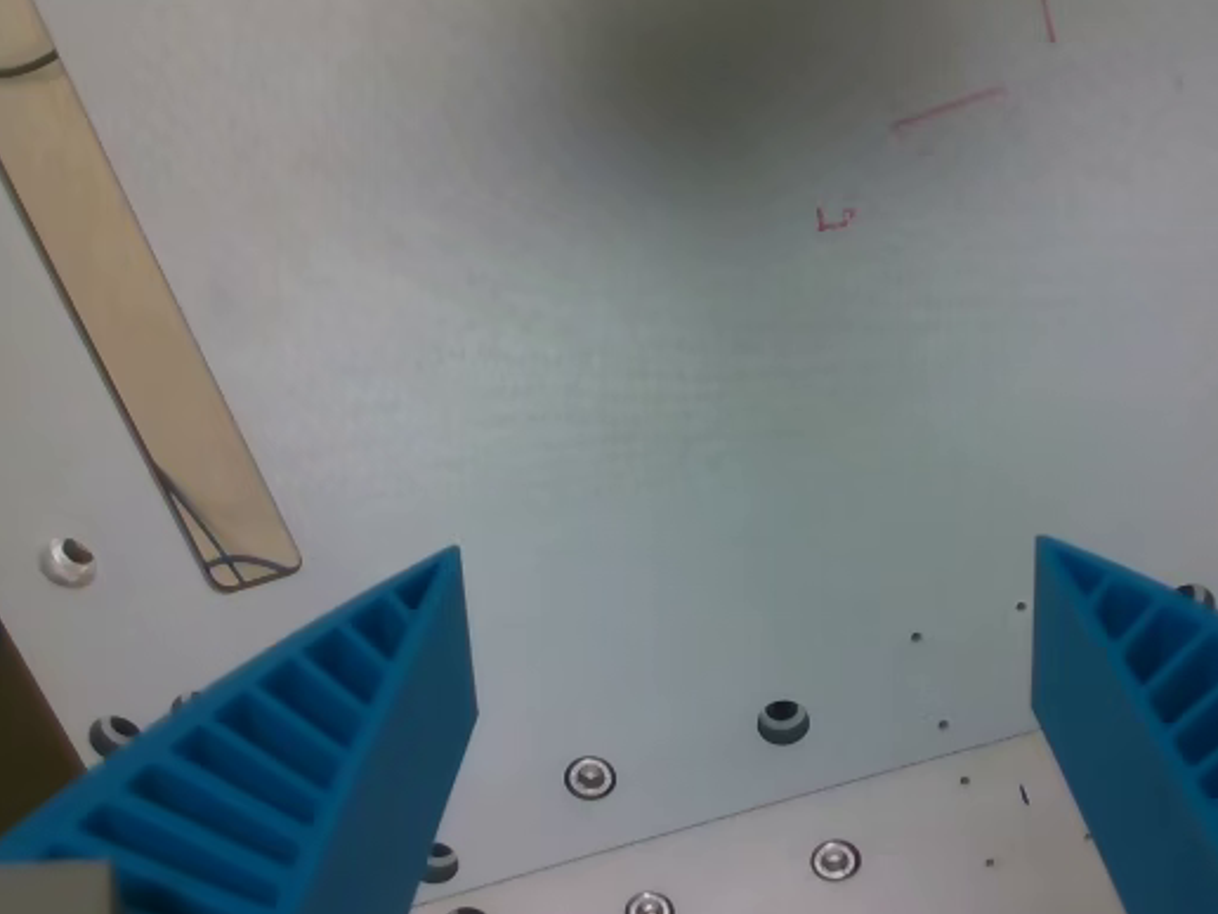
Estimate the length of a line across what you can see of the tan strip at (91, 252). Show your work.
Actual span: about 3.0 cm
Endpoints: (53, 271), (140, 229)
Span in the image = sqrt((140 - 53)^2 + (271 - 229)^2) = 97 px
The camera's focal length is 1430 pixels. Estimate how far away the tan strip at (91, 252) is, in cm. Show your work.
Distance = focal length * actual span / span in the image = 1430 * 3.0 / 97 = 44.2 cm
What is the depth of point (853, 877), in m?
0.522
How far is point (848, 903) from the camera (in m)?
0.527
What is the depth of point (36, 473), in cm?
45.3
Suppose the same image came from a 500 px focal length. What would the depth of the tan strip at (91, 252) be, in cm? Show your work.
Distance = focal length * actual span / span in the image = 500 * 3.0 / 97 = 15.5 cm
